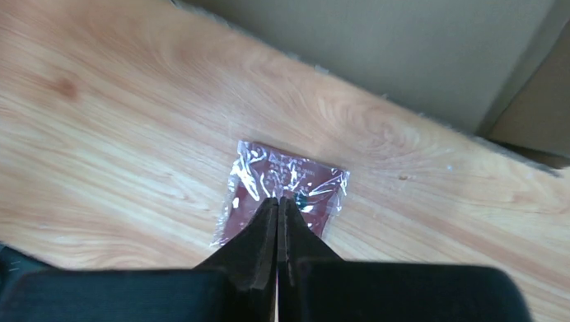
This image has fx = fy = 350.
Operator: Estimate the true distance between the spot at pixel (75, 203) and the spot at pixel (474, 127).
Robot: approximately 0.252 m
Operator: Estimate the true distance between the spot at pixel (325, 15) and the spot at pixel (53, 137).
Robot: approximately 0.185 m
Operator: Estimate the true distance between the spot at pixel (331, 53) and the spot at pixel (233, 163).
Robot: approximately 0.087 m
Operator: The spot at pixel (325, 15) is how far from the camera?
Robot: approximately 0.202 m
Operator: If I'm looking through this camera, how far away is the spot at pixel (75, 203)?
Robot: approximately 0.226 m
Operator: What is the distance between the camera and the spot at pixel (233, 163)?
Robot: approximately 0.216 m
